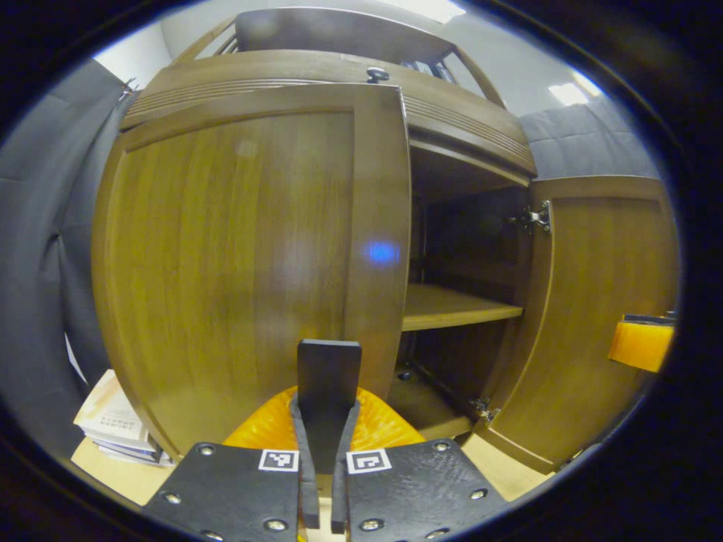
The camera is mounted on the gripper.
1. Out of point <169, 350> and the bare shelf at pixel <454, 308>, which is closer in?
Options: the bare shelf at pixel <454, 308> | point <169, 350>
point <169, 350>
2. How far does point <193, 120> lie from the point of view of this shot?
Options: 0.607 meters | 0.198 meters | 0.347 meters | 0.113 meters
0.113 meters
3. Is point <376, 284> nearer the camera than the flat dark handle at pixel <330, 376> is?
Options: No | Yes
No
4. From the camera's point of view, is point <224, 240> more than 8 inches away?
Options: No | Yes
No
